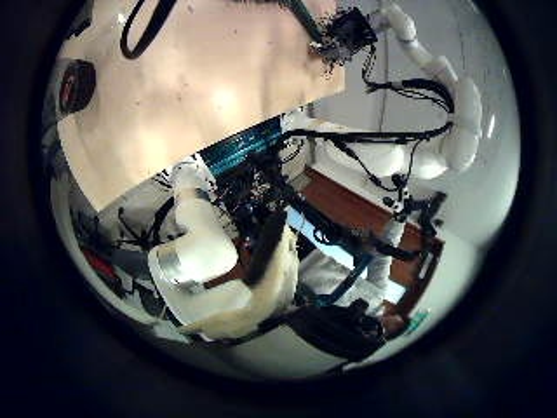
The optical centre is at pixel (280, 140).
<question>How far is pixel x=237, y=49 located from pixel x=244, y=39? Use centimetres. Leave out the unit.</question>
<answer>4</answer>
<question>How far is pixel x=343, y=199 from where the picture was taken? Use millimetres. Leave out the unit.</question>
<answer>1432</answer>
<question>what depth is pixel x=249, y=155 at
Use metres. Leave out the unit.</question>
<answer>0.50</answer>
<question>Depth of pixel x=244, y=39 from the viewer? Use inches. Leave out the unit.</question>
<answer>12</answer>
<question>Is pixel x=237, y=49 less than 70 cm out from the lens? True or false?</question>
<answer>true</answer>
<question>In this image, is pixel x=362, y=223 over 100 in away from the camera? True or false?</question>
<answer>false</answer>
